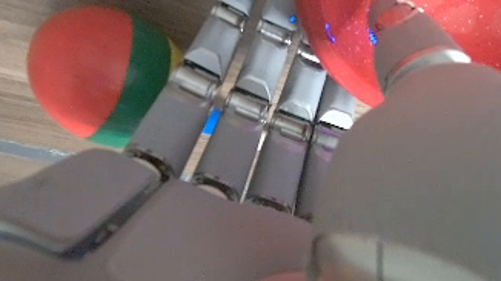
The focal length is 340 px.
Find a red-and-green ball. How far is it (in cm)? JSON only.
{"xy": [99, 69], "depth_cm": 13.1}
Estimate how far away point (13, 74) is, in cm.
18.9
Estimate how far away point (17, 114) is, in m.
0.21
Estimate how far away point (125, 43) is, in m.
0.14
